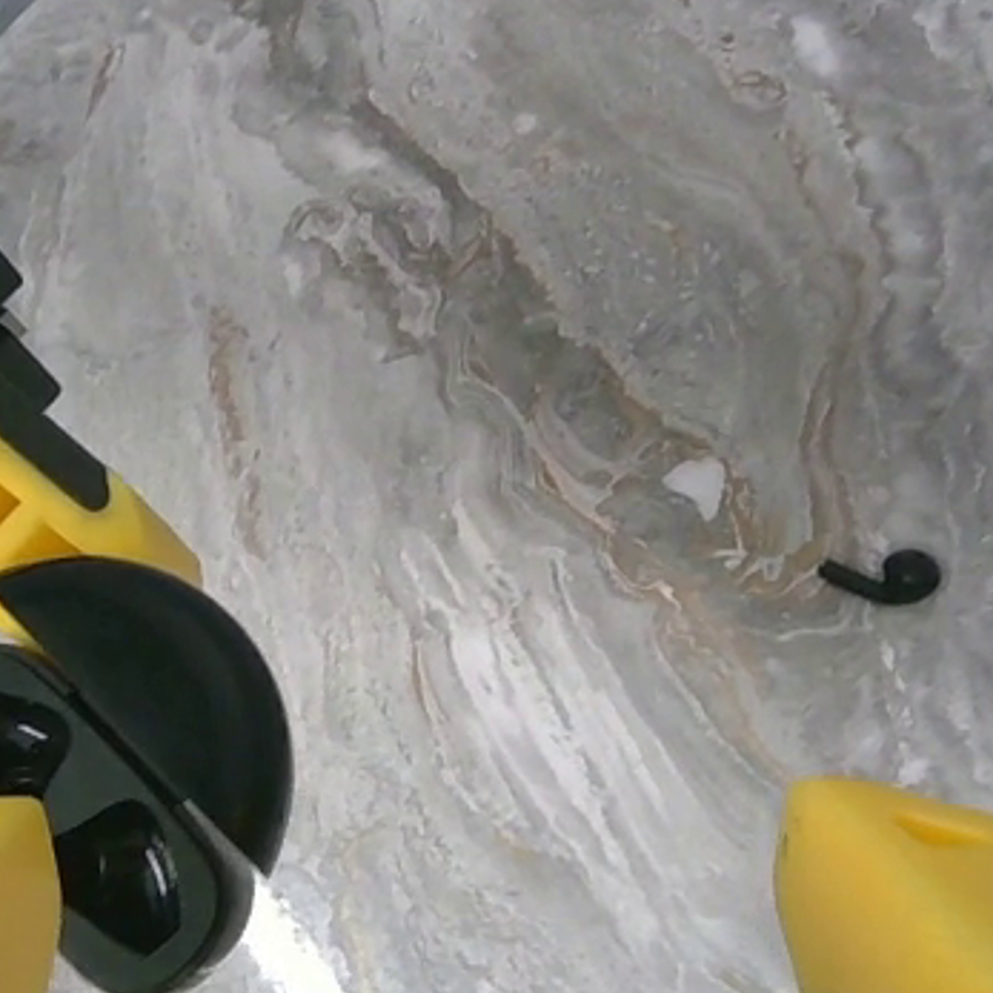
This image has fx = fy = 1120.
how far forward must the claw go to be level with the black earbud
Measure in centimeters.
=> approximately 19.8 cm
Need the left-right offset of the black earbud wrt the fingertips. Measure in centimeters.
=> 13.8 cm right
